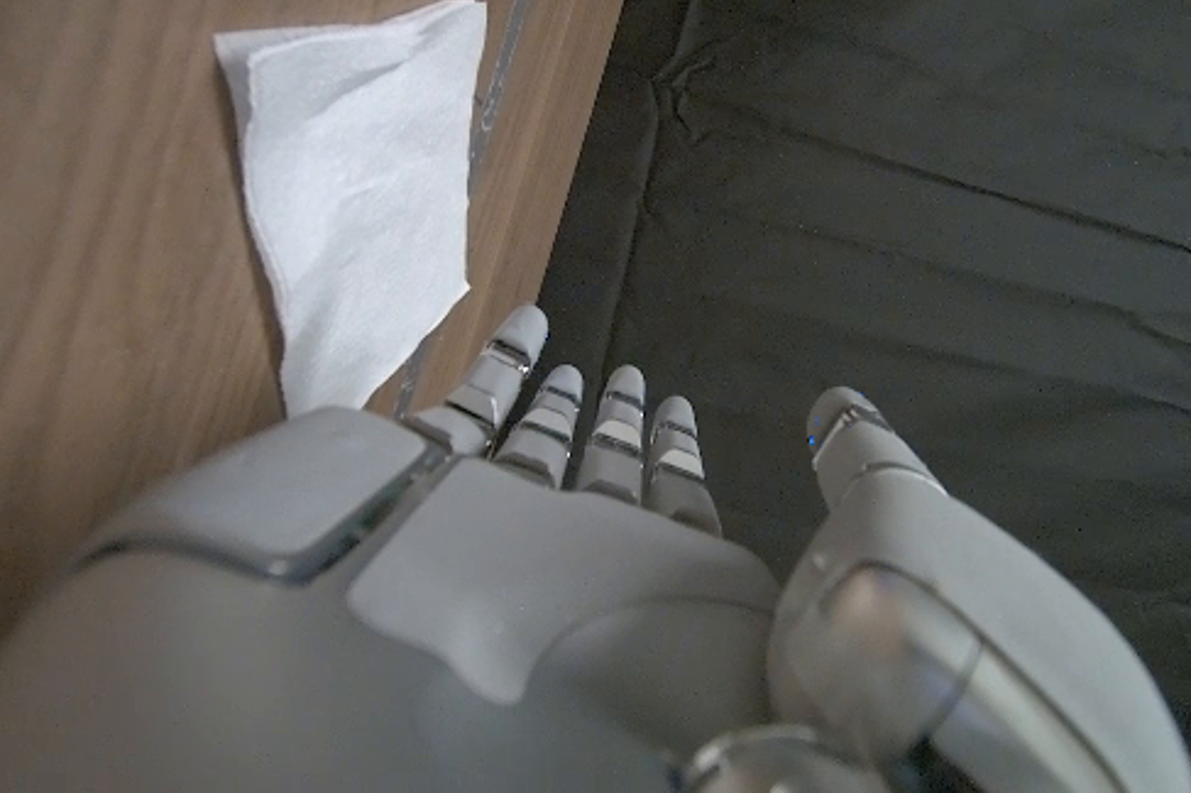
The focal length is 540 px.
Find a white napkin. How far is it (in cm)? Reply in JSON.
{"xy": [353, 94], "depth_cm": 19.0}
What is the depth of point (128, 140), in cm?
12.1
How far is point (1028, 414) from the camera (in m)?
0.608
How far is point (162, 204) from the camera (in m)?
0.133
